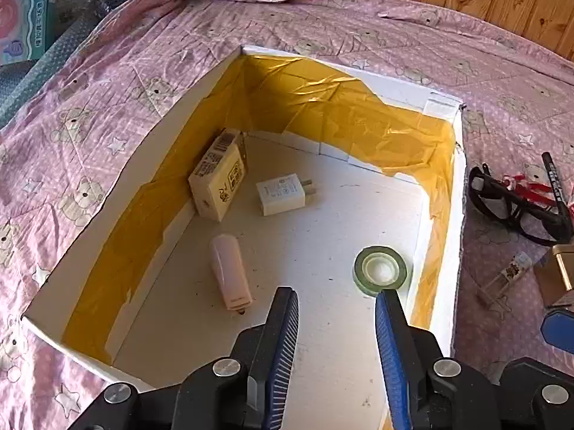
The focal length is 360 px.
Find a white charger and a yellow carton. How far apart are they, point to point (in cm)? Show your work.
White charger: at (283, 193), depth: about 34.3 cm
Yellow carton: at (217, 177), depth: about 31.0 cm
Gap in the image plane: about 5.7 cm
Depth gap = 34.3 - 31.0 = 3.3 cm
Total distance = sqrt(gap in the image plane^2 + depth gap^2) = sqrt(5.7^2 + 3.3^2) = 6.6 cm
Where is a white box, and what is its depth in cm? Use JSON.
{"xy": [458, 218], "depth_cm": 22.1}
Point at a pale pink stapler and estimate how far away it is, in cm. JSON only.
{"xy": [232, 271], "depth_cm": 27.1}
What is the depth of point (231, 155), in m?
0.326
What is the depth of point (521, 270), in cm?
33.8
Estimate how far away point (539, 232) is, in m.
0.383
